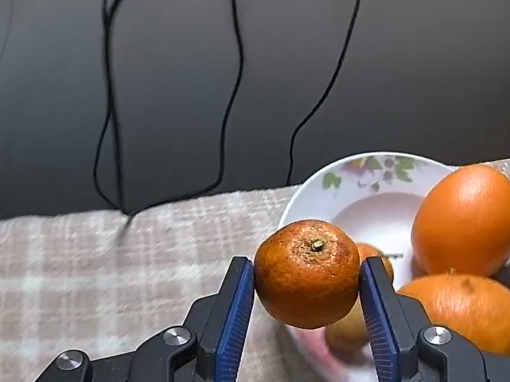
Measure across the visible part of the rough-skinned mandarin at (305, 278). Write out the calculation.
Real span ≈ 3.7 cm
Edges: (283, 322), (333, 224)
Span in pixels = √((333 - 283)² + (322 - 224)²) = 110 px
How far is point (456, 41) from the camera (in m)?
0.373
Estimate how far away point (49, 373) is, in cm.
5.7
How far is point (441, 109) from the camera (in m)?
0.450
